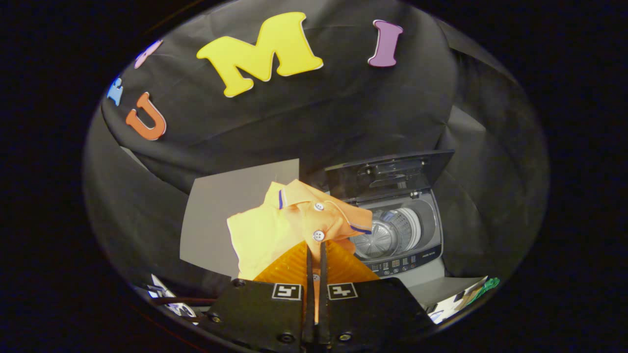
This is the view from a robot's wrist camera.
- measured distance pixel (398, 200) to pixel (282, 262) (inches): 11
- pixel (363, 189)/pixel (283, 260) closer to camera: pixel (283, 260)
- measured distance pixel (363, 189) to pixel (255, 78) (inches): 13
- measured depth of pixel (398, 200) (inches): 12
